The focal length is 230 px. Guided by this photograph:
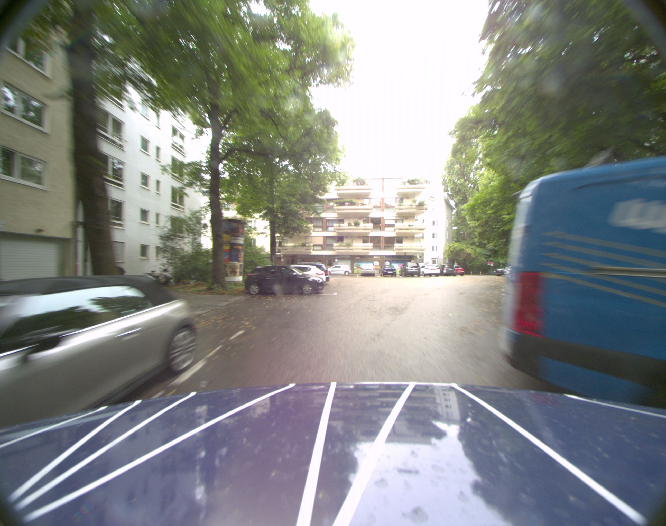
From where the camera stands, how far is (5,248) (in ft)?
33.8

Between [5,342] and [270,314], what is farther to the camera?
[270,314]

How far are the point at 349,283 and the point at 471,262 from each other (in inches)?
1618

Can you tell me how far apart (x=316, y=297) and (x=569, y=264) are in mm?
9793

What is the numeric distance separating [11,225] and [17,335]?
1335 cm

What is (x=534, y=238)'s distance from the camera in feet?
6.77

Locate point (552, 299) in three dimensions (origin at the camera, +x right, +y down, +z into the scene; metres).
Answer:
(1.82, 0.28, 1.95)

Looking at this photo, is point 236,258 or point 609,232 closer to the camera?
point 609,232

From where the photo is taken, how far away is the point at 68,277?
12531 millimetres

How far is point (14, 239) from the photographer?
10564 millimetres

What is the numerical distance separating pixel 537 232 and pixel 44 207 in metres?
18.5

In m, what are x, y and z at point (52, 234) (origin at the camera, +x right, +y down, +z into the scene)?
(-14.03, -1.55, 11.64)

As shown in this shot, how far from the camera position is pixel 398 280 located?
20.2m

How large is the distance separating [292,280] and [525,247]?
9.98m

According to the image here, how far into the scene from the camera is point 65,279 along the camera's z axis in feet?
41.0

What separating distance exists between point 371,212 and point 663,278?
104ft

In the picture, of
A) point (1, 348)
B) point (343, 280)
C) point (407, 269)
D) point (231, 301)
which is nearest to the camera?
point (1, 348)

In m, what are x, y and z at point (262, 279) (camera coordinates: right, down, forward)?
(-3.48, 0.66, 11.30)

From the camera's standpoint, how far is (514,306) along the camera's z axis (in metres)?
2.23

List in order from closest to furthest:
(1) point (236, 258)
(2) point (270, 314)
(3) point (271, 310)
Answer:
(2) point (270, 314), (3) point (271, 310), (1) point (236, 258)

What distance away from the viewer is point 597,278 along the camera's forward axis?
1814mm

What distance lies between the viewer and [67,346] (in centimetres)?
242

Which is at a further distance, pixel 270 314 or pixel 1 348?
pixel 270 314
